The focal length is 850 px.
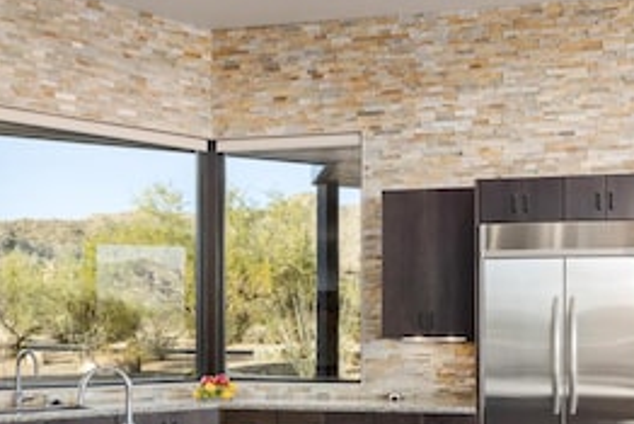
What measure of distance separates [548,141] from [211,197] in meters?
2.52

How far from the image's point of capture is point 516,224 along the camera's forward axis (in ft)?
18.0

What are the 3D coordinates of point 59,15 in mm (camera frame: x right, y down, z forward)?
(-1744, -1304, 6074)

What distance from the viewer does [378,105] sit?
635 centimetres

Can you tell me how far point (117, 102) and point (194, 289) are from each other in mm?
1462

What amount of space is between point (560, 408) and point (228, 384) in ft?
7.74

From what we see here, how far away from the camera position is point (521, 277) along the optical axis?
17.8 feet

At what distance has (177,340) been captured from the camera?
21.0 feet

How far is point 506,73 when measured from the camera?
6109 mm

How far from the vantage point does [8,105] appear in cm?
575

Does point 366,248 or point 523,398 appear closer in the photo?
point 523,398

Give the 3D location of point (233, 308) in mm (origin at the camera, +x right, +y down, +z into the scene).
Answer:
(-638, 754, 6527)

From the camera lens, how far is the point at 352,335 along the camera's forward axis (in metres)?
6.27

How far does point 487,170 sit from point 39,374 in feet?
11.1

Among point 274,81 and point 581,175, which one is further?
point 274,81

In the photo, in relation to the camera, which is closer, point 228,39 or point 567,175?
point 567,175

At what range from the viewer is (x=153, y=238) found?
641 centimetres

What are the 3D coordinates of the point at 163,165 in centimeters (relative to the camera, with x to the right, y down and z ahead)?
(-114, -32, 651)

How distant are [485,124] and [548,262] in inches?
47.6

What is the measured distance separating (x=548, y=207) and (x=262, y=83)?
2408mm

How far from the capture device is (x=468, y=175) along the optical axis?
608cm
